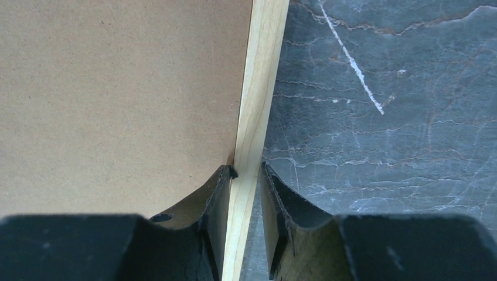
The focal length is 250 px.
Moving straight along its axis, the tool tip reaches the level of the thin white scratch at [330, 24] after 0.039 m.
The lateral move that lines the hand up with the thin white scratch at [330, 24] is 0.042 m right.
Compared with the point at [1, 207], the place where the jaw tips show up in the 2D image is higher.
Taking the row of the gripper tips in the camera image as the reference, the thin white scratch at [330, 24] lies above it.
